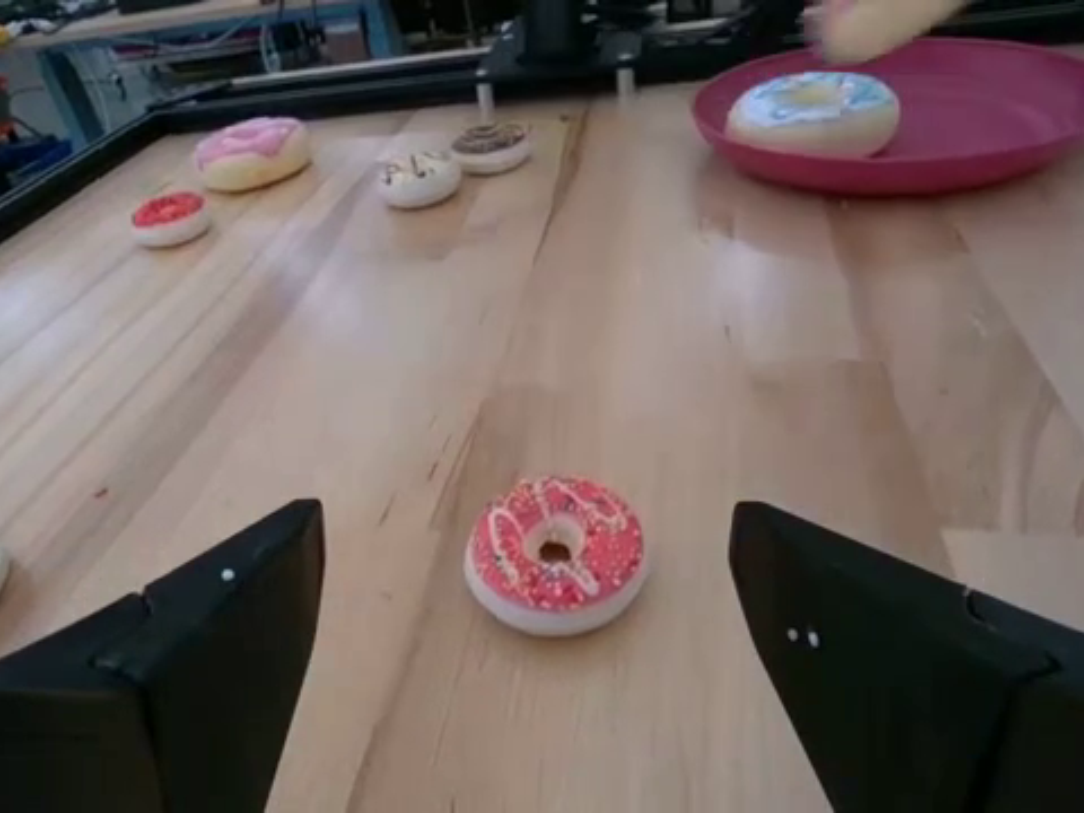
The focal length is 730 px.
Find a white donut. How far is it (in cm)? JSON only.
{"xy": [811, 109], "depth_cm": 35.9}
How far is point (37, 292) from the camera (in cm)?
42.0
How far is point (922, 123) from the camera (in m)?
0.391
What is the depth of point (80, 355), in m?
0.350
